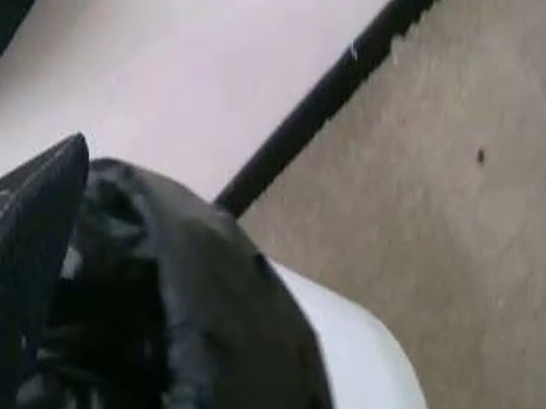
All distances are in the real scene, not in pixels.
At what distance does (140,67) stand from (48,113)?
0.406 ft

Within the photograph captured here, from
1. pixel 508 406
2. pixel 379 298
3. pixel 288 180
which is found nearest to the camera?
pixel 508 406

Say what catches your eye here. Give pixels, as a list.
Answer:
- bag [164,295]
- cream-white trash bin [365,384]

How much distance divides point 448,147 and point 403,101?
86 millimetres

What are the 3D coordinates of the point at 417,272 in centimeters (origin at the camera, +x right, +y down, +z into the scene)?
(16.6, 5.7, 60.8)

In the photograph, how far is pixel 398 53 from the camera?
711mm

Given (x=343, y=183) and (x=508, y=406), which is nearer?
(x=508, y=406)

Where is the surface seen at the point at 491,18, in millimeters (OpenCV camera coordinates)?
(270, -173, 634)

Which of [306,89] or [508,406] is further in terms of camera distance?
[306,89]

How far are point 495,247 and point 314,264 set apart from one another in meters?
0.23

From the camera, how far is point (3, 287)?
0.272ft

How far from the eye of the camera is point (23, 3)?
0.49 m

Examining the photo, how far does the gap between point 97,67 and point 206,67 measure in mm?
134

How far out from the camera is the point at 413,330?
0.59 meters

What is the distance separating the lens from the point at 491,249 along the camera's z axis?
1.837 ft

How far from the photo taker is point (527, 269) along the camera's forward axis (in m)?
0.53

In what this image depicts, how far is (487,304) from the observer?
0.55 metres

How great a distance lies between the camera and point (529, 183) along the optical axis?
55.3cm
